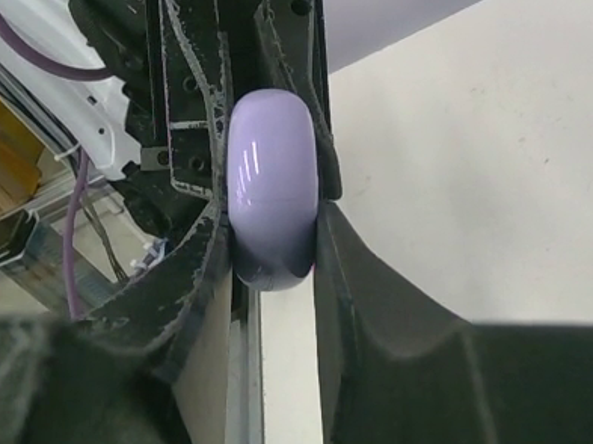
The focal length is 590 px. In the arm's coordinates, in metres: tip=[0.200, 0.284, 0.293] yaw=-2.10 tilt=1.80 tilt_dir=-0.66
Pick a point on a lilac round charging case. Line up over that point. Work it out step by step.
Lilac round charging case: at (270, 157)
Where the gripper would land: (275, 212)
Error right in the picture ≈ 0.011 m
Error up in the picture ≈ -0.010 m (as if seen from straight overhead; perspective puts the point's pixel above the landing spot)
Picture right, in the arm's axes = (cos(yaw), sin(yaw)) = (cos(-2.10), sin(-2.10)) = (-0.505, -0.863)
Picture up, in the arm's axes = (-sin(yaw), cos(yaw)) = (0.863, -0.505)
Move = error right · picture right + error up · picture up = 0.011 · (-0.505, -0.863) + (-0.010) · (0.863, -0.505) = (-0.014, -0.004) m
Target = tip + move = (0.200, 0.284) + (-0.014, -0.004) = (0.186, 0.280) m
Distance to move = √((-0.014)² + (-0.004)²) = 0.015 m
Lined up to begin with (within 0.02 m)? 0.015 < 0.02, so yes
